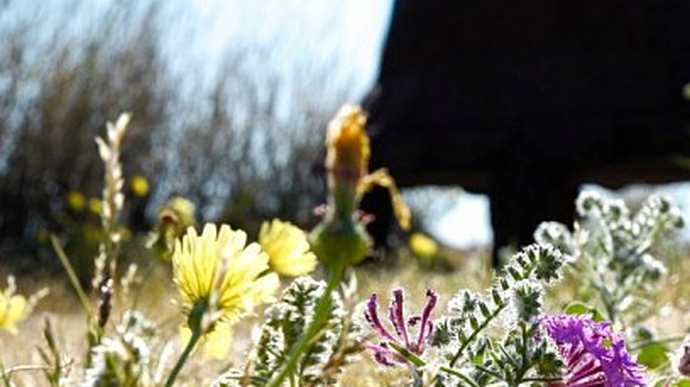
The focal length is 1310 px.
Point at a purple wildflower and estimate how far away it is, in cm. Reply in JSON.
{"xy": [592, 357], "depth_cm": 47.1}
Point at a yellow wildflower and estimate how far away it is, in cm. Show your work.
Position in the image: (220, 281)
Endpoints: (215, 227), (224, 355)
Span in the image = √((224 - 215)² + (355 - 227)²) = 128 px
Physical span ≈ 3.8 cm
Distance = focal length · physical span / span in the image = 1310 · 3.8 / 128 = 38.9 cm
